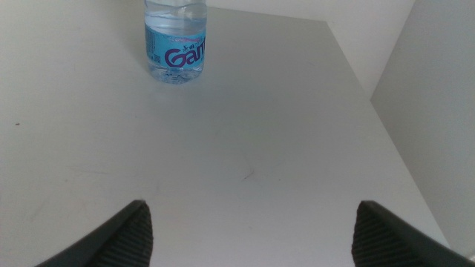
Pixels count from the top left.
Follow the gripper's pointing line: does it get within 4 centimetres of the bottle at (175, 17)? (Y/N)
N.

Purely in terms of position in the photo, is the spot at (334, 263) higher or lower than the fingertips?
Lower.

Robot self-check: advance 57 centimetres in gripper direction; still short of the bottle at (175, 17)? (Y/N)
N.

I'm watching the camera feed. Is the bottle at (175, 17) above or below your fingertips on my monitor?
Above.

